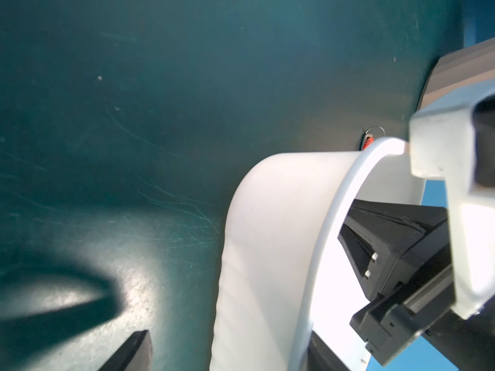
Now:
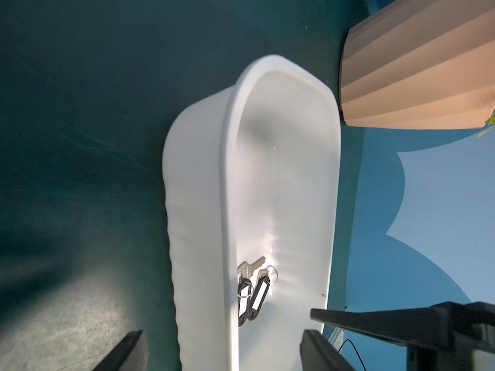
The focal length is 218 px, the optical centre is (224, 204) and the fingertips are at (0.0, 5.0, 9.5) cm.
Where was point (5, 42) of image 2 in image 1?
[104, 101]
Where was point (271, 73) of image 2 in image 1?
[383, 158]
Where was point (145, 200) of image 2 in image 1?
[202, 251]
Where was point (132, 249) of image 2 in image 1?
[181, 299]
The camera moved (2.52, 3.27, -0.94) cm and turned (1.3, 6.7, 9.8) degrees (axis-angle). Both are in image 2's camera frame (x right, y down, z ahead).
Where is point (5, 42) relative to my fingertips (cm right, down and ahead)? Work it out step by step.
Same point in image 1: (104, 101)
Lens distortion: small
With the camera's turn undone = (104, 101) rotated by (-1.3, -6.7, -9.8) degrees = (53, 125)
Disparity in y = 125 - 42 = 83 px
Pixels from centre = 125 - 204 = -79 px
Depth = (focal length × move down - pixels from centre × move ahead) / disparity = (218 × 3.27 - (-79) × (-0.94)) / 83 = (712.86 - 74.26) / 83 = 638.6 / 83 = 7.7 cm
Right of the camera ≈ -7.7 cm
Down from the camera ≈ -5.4 cm
From the fingertips = (right, down, depth) - fingertips = (-7.7, -5.4, 7.7) - (0.0, 5.0, 9.5) = (-7.7, -10.4, -1.8) cm
Between the fingers? no
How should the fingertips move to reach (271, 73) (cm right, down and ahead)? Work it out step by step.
Same point in image 1: (383, 158)
Lens distortion: small, but non-square pixels can throw off triangulation
Depth by eye ≈ 10.3 cm
Right of the camera ≈ 2.2 cm
Down from the camera ≈ -5.8 cm
From the fingertips = (right, down, depth) - fingertips = (2.2, -5.8, 10.3) - (0.0, 5.0, 9.5) = (2.2, -10.8, 0.8) cm
Between the fingers? no
